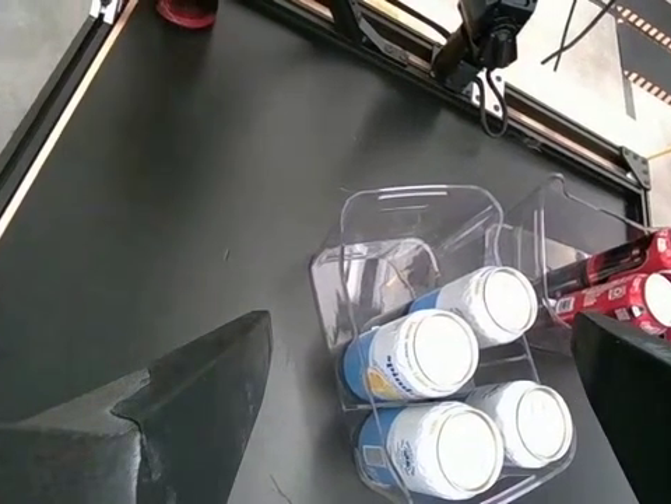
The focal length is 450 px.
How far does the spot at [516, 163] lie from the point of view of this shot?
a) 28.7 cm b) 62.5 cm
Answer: b
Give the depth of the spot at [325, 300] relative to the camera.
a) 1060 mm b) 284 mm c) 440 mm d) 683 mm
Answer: c
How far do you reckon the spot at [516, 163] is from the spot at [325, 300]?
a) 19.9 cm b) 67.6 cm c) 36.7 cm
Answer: c
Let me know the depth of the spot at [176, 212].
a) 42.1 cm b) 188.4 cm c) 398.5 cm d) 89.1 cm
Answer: a
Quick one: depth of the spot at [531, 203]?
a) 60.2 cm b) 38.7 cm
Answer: a
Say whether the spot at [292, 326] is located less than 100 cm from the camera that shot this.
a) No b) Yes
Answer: b
